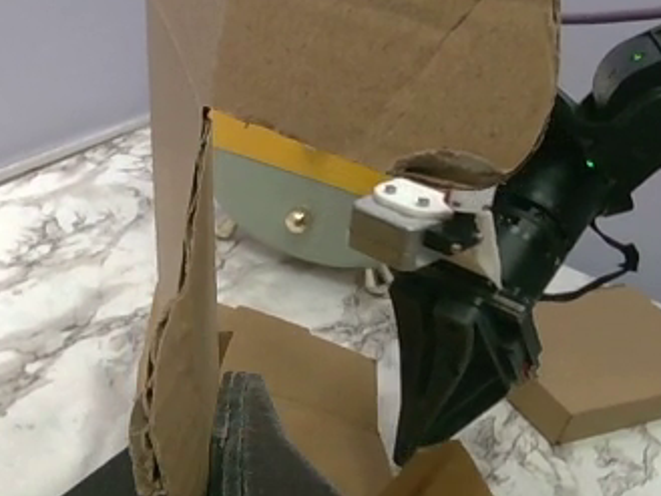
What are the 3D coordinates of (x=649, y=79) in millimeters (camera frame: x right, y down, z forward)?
(164, -87, 428)

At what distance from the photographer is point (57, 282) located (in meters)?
0.621

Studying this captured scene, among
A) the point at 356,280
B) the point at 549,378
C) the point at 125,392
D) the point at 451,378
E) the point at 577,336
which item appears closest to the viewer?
the point at 451,378

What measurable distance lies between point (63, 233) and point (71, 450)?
26.6 cm

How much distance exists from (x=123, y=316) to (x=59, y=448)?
15.0 centimetres

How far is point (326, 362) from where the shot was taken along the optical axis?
21.34 inches

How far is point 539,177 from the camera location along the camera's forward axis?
1.502 ft

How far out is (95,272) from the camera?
25.46 inches

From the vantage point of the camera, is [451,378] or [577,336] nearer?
[451,378]

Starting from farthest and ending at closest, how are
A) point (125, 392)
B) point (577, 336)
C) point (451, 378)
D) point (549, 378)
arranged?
point (577, 336)
point (549, 378)
point (125, 392)
point (451, 378)

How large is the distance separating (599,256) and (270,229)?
37.9 centimetres

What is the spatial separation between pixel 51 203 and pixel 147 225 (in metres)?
0.095

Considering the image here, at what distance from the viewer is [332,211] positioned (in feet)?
2.210

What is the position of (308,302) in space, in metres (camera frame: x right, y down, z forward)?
(-0.020, 0.047, 0.678)

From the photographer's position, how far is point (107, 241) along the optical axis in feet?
2.270

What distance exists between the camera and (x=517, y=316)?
0.413m

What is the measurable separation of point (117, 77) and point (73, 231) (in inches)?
10.83

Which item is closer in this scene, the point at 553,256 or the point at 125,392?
the point at 553,256

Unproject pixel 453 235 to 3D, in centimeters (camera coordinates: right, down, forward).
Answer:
(5.6, -0.5, 37.5)

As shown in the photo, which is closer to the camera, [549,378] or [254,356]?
[254,356]

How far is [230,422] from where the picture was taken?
0.371 ft

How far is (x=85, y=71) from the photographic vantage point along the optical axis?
845 millimetres

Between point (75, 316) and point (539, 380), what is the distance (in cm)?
35.3
